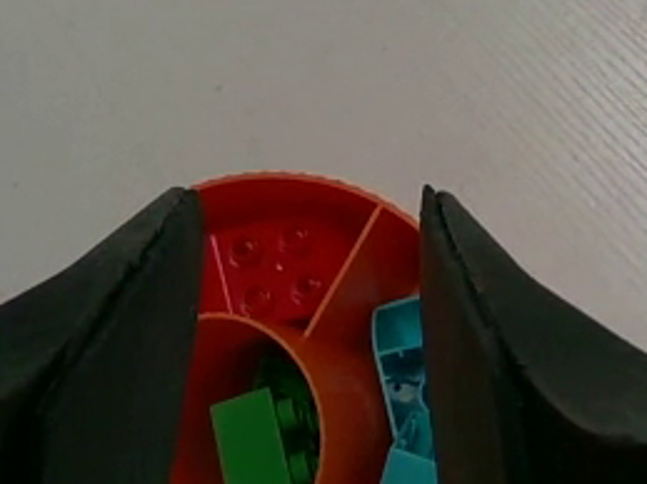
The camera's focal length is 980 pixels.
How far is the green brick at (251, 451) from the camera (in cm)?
27.1
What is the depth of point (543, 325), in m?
0.093
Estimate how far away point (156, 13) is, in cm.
42.9
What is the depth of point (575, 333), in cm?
9.1
